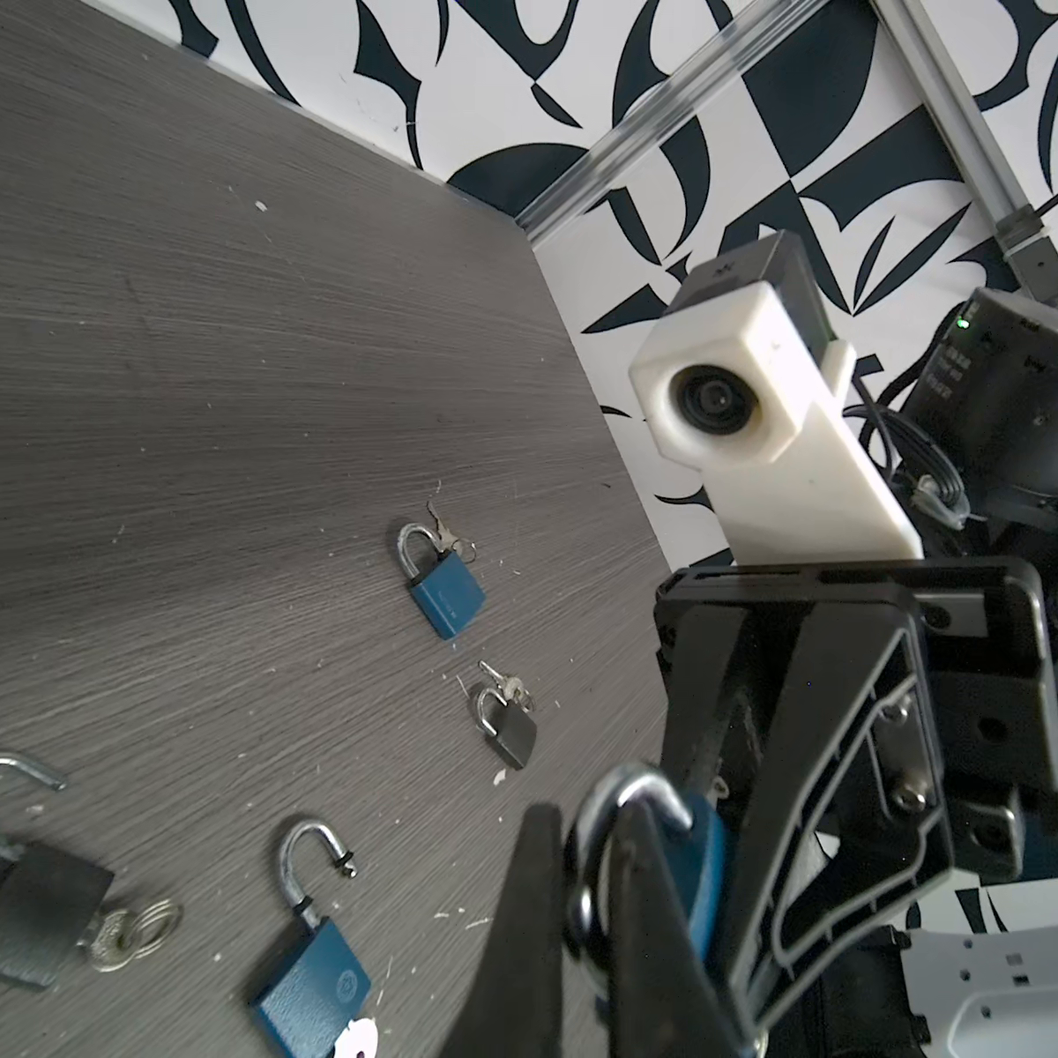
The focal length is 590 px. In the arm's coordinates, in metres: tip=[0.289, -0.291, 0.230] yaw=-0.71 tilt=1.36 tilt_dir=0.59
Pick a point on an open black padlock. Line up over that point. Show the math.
Open black padlock: at (30, 906)
Spot straight below the gripper: (53, 991)
Error right in the image ≈ -0.020 m
Error up in the image ≈ 0.017 m
Image right, in the arm's axes = (cos(yaw), sin(yaw)) = (cos(-0.71), sin(-0.71)) = (0.758, -0.652)
Image up, in the arm's axes = (-sin(yaw), cos(yaw)) = (0.652, 0.758)
Move = error right · image right + error up · image up = -0.020 · (0.758, -0.652) + 0.017 · (0.652, 0.758) = (-0.004, 0.026) m
Goal = tip + move = (0.289, -0.291) + (-0.004, 0.026) = (0.285, -0.265) m
Length of the move = √((-0.004)² + 0.026²) = 0.026 m
Lined up to begin with (within 0.02 m)? 0.026 ≥ 0.02, so no
